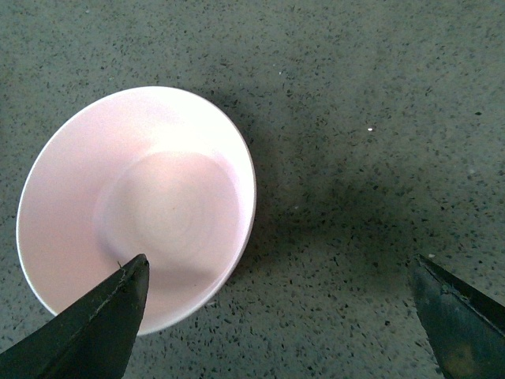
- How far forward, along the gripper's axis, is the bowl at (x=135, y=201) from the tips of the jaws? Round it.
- 8 cm.
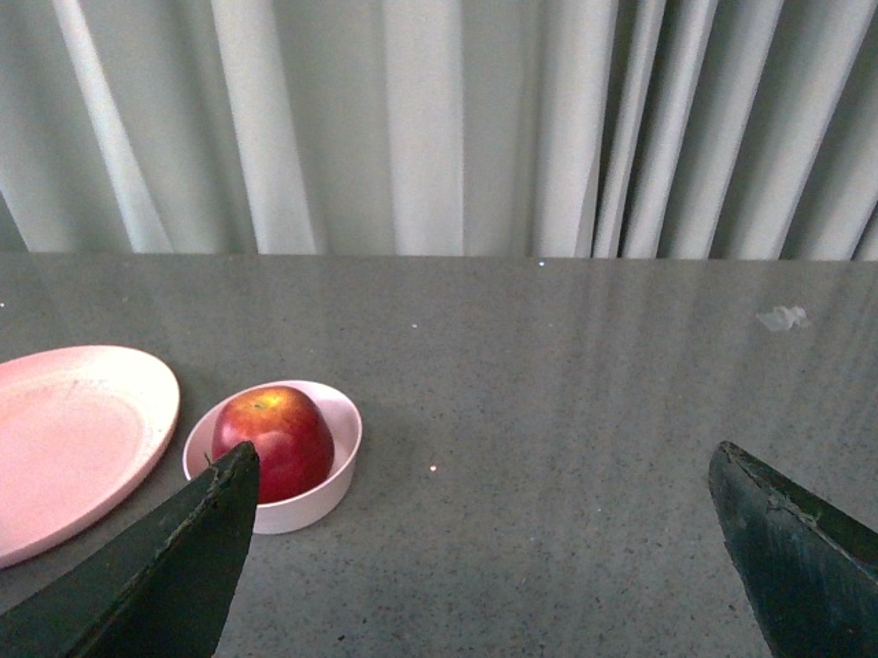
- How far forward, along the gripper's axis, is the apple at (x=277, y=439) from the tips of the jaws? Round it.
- 19 cm.
